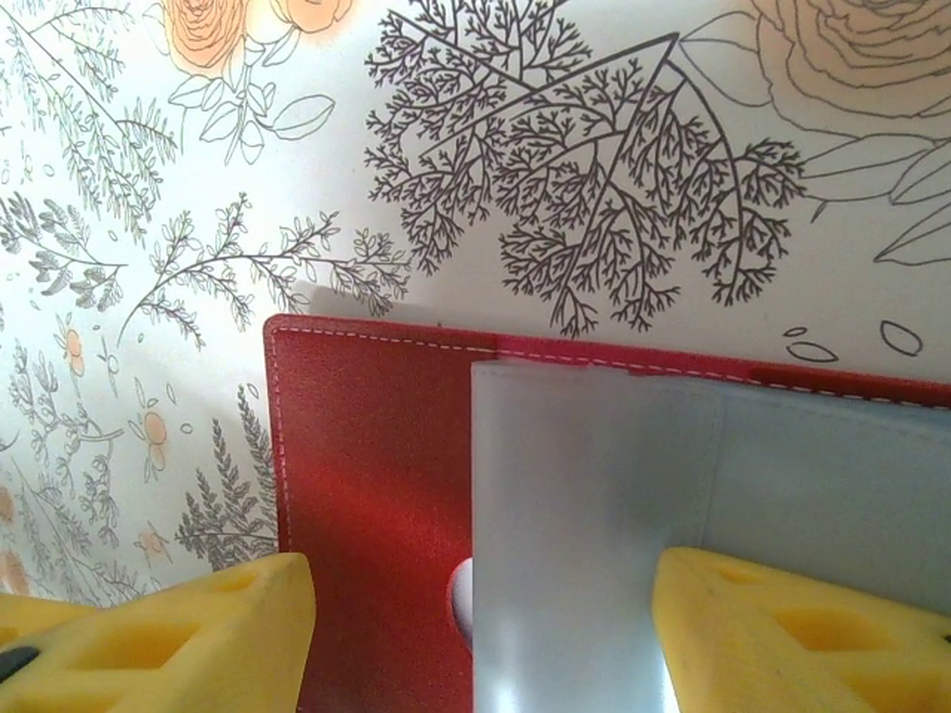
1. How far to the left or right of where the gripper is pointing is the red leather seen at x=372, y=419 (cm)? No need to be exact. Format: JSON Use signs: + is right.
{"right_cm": -2}
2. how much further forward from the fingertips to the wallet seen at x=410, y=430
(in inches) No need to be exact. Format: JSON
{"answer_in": 1}
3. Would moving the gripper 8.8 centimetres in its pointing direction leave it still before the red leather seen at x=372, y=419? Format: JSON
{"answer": false}
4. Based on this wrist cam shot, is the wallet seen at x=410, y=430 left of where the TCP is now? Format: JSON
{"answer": true}
